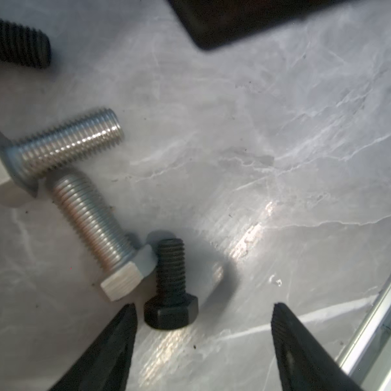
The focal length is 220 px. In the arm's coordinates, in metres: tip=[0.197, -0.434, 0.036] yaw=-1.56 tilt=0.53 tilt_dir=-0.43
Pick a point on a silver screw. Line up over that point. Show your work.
Silver screw: pixel (100, 230)
Going straight down, the gripper lands at: (200, 310)
Gap right in the image ≈ -0.043 m
Gap up in the image ≈ 0.036 m
Image right, in the arm's axes = (cos(yaw), sin(yaw)) = (cos(-1.56), sin(-1.56)) = (0.011, -1.000)
Image up, in the arm's axes = (-sin(yaw), cos(yaw)) = (1.000, 0.011)
Move = gap right × image right + gap up × image up = -0.043 × (0.011, -1.000) + 0.036 × (1.000, 0.011) = (0.036, 0.043) m
Goal = tip + move = (0.197, -0.434) + (0.036, 0.043) = (0.233, -0.391) m
Length of the move = √(0.036² + 0.043²) = 0.056 m
Already lined up (within 0.02 m)? 0.056 ≥ 0.02, so no
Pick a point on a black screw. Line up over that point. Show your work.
Black screw: pixel (171, 294)
Going straight down, the gripper lands at: (200, 310)
Gap right in the image ≈ -0.014 m
Gap up in the image ≈ 0.009 m
Image right, in the arm's axes = (cos(yaw), sin(yaw)) = (cos(-1.56), sin(-1.56)) = (0.011, -1.000)
Image up, in the arm's axes = (-sin(yaw), cos(yaw)) = (1.000, 0.011)
Move = gap right × image right + gap up × image up = -0.014 × (0.011, -1.000) + 0.009 × (1.000, 0.011) = (0.009, 0.014) m
Goal = tip + move = (0.197, -0.434) + (0.009, 0.014) = (0.206, -0.420) m
Length of the move = √(0.009² + 0.014²) = 0.017 m
Already lined up (within 0.02 m)? 0.017 < 0.02, so yes
